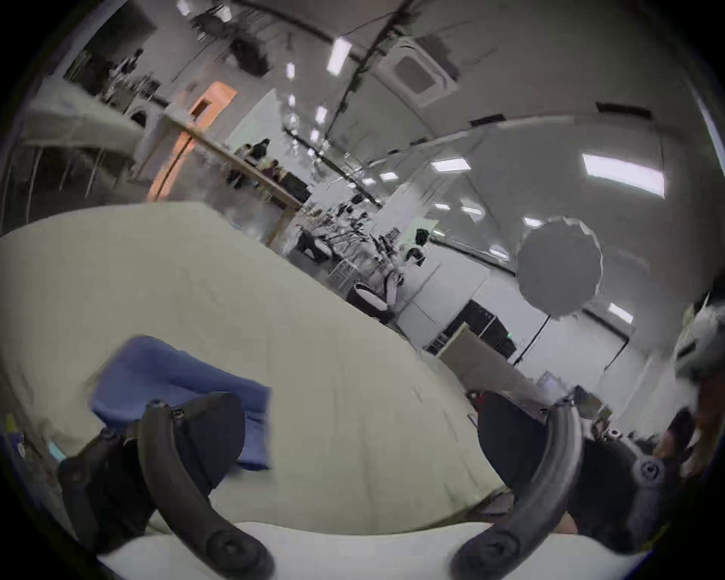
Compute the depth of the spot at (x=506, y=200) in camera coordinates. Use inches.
Roughly 208.4 in
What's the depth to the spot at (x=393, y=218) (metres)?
Roughly 6.184 m
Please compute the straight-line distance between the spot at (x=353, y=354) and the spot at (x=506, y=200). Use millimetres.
Roughly 7024 mm
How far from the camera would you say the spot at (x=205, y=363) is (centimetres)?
Roughly 29.5 cm
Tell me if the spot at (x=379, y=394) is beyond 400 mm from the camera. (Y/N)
Y
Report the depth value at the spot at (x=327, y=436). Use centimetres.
Roughly 35.9 cm
